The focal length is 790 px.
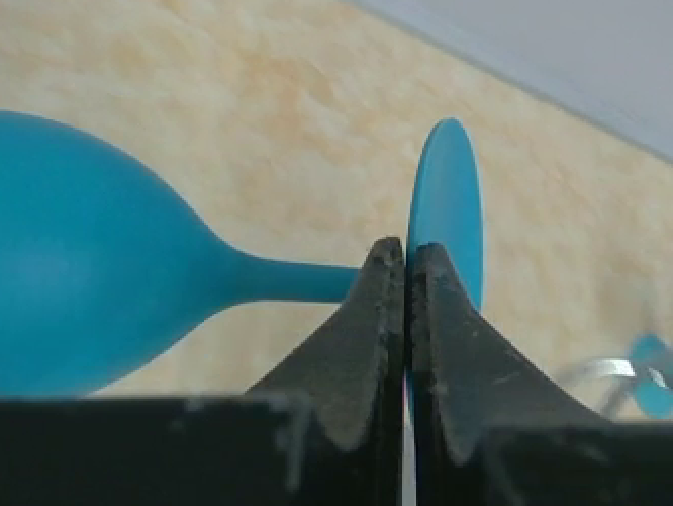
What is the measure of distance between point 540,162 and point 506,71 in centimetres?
8.7

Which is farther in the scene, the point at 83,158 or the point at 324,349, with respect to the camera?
the point at 83,158

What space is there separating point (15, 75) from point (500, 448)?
1.540 ft

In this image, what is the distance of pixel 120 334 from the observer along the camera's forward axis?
0.597 feet

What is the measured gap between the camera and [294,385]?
86 millimetres

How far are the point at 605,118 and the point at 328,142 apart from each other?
1.076ft

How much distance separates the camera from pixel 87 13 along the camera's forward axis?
0.482 m

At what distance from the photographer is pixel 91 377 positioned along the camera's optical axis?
7.34 inches

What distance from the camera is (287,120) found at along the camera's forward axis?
54.6 centimetres

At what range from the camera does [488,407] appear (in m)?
0.077

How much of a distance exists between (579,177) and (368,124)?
236mm

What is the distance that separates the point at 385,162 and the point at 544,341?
0.198 meters

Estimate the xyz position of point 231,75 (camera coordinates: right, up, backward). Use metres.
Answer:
(-0.070, 0.119, -0.528)

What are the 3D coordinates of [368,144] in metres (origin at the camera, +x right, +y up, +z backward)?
(0.024, 0.080, -0.580)

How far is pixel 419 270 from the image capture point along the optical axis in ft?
0.420

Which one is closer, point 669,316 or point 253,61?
point 253,61

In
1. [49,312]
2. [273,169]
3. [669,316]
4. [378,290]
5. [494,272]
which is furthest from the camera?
[669,316]

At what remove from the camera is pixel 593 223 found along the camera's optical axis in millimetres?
705

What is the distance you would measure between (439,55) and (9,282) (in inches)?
20.63

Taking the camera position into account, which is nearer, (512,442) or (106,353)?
(512,442)

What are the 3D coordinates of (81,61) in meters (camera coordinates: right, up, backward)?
(-0.151, 0.114, -0.474)

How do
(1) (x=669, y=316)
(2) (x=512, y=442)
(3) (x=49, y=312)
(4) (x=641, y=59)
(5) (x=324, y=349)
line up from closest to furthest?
(2) (x=512, y=442) < (5) (x=324, y=349) < (3) (x=49, y=312) < (4) (x=641, y=59) < (1) (x=669, y=316)

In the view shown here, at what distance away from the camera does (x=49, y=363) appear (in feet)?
0.591
